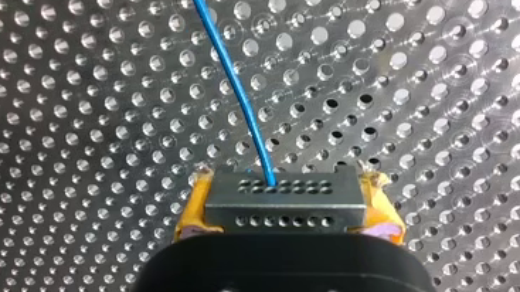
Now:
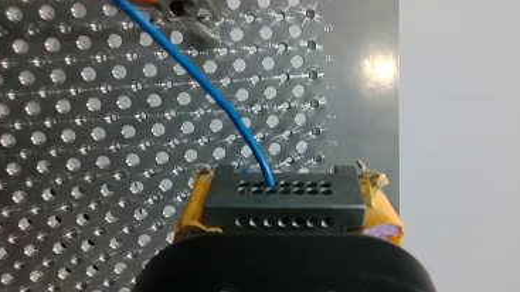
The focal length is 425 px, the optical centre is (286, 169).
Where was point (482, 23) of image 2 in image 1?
out of view
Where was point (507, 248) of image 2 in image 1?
out of view
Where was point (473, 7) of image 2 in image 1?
out of view
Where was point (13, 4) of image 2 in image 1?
out of view
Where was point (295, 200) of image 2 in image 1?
moved
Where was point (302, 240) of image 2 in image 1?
on the gripper
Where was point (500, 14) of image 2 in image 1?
out of view
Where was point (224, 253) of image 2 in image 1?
on the gripper
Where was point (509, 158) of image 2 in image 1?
out of view
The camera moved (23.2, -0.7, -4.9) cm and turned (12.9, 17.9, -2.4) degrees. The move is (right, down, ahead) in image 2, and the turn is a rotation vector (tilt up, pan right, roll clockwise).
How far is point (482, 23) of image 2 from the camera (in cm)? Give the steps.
In image 1: out of view, so can't triangulate
Estimated depth ≈ 34.2 cm
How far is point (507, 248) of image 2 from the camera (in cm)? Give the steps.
In image 1: out of view, so can't triangulate
Estimated depth ≈ 39.2 cm
